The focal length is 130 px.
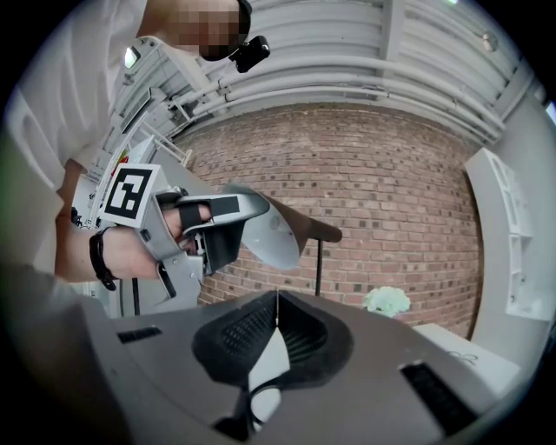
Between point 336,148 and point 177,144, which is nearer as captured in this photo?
point 336,148

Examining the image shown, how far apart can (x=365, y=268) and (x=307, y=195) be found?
1.749ft

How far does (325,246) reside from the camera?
2.275 ft

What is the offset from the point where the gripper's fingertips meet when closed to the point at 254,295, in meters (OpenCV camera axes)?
(-0.012, 0.007, -0.010)

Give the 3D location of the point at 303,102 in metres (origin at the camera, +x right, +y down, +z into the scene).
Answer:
(0.259, -1.214, 1.076)

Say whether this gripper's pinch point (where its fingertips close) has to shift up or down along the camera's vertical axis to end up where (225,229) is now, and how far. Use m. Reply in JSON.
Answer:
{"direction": "up", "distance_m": 0.043}

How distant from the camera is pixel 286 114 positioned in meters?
1.063

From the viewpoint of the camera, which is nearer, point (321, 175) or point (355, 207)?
point (355, 207)

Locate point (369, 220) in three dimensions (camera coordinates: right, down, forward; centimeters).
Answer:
(52.3, -0.3, 66.8)

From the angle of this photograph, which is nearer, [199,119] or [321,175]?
[321,175]

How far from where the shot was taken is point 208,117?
1420 millimetres

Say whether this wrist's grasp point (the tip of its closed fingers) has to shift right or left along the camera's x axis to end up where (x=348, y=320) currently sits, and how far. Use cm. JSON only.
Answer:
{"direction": "right", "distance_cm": 4.5}

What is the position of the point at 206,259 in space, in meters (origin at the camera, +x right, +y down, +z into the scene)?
(-0.094, 0.050, 0.155)

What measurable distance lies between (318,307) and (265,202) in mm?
130

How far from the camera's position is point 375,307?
0.274 meters

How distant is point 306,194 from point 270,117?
0.928m

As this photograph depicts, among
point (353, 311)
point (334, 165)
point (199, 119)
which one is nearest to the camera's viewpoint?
point (353, 311)

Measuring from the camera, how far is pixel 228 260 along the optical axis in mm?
172

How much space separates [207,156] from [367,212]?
145.0 centimetres

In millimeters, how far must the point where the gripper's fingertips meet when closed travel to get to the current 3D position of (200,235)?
111

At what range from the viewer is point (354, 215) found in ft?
2.285

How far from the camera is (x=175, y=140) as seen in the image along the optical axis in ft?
5.074

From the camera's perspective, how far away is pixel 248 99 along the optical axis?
3.320ft

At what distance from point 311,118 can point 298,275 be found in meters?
1.256

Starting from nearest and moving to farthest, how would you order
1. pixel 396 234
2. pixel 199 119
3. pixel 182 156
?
pixel 396 234
pixel 182 156
pixel 199 119

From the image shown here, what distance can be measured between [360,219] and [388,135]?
32.37 inches

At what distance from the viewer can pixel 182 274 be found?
4.31 inches
